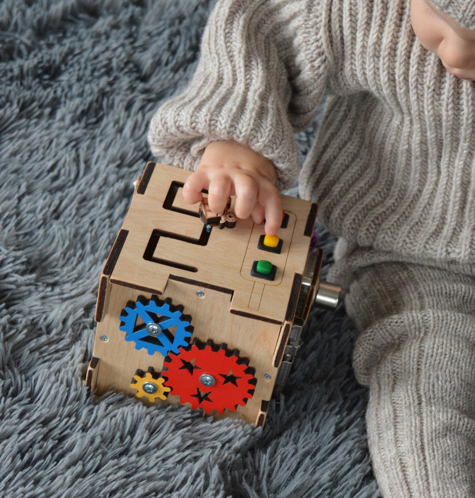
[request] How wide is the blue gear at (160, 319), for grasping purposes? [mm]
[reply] Something like 46 mm.
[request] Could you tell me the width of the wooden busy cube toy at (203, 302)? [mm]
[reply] Around 140 mm, I'd say.
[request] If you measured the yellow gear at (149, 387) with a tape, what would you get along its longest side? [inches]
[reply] Looks like 0.9 in.
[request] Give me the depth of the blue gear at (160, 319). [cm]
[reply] 66.8 cm.
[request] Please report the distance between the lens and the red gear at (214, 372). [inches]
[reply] The camera is 27.2 in from the red gear at (214, 372).
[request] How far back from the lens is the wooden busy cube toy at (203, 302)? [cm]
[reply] It's about 65.9 cm away.
